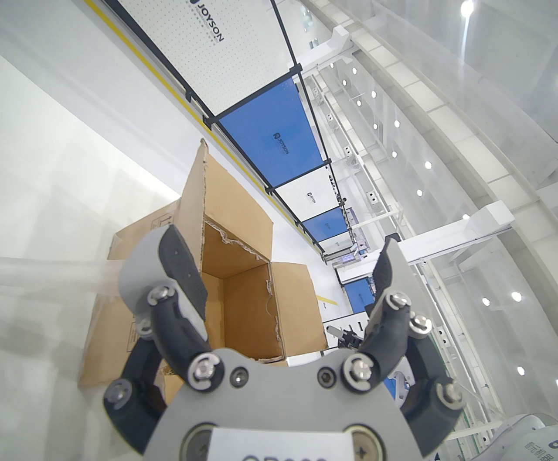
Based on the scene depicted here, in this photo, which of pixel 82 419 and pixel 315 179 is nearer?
pixel 82 419

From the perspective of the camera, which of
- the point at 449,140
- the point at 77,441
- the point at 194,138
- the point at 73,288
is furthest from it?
the point at 449,140

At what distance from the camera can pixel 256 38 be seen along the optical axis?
1.761 meters

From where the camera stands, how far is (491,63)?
3147 millimetres

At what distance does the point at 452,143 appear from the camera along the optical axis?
4270 mm

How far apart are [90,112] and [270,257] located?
1380 millimetres

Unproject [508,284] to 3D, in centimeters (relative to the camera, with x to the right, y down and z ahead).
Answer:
(489.2, 116.2, 413.0)

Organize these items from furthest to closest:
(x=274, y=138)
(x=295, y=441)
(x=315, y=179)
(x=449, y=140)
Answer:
(x=449, y=140) > (x=315, y=179) > (x=274, y=138) > (x=295, y=441)

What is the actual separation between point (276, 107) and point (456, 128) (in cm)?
440.1

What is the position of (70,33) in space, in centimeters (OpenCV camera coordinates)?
(-131.6, -121.5, 110.5)

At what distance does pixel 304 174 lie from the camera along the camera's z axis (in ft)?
11.197

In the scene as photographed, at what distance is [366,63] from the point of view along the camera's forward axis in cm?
575.1

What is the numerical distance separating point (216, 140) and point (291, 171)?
1284 mm

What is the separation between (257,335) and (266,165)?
9.411 ft

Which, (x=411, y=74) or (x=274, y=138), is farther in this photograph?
(x=411, y=74)

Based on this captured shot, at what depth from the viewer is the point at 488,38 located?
2.974 metres

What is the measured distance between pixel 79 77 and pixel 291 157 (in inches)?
92.78

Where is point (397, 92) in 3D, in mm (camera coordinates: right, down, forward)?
(3030, -3669, 5334)

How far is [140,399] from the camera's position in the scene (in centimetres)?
6.4

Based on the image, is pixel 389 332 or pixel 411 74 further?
pixel 411 74

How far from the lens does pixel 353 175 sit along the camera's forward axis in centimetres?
657.7

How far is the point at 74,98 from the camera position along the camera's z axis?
102.0 cm

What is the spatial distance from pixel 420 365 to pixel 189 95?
262.6 cm
